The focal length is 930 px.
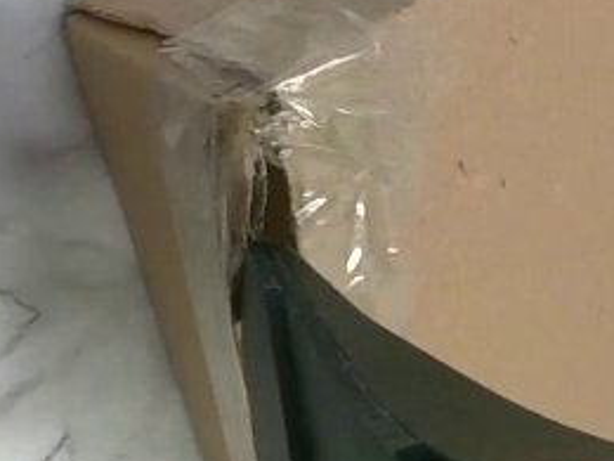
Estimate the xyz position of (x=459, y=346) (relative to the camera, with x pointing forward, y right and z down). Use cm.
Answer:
(19.9, 3.0, 2.3)

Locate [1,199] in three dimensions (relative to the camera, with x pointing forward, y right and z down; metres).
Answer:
(0.178, -0.061, -0.006)

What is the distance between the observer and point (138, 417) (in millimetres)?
230

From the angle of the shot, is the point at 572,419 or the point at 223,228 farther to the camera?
the point at 572,419

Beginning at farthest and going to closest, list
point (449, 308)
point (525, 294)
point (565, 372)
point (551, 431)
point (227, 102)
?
point (565, 372) > point (525, 294) > point (449, 308) > point (227, 102) > point (551, 431)

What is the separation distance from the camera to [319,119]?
144 mm

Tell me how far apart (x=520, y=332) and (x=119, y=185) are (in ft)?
0.306

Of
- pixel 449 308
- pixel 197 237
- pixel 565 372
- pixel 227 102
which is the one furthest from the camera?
pixel 565 372

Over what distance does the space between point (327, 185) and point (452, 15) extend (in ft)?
0.120

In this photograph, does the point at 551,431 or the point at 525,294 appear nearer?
the point at 551,431

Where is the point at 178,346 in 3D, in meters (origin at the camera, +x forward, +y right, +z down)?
(0.221, -0.031, 0.027)

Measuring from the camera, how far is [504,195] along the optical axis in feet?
0.625

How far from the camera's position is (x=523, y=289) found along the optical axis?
210 mm

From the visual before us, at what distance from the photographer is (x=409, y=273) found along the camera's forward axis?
0.176 metres

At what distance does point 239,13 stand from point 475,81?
0.045 meters

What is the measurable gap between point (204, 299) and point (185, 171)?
0.028 meters

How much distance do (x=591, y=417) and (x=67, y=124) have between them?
159 millimetres

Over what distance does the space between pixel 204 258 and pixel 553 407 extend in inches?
4.68

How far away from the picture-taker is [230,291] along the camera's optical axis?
0.155m

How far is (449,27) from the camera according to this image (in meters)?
0.159

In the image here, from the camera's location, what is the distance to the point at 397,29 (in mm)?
150

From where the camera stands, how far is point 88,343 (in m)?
0.210

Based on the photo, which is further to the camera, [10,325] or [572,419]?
[572,419]
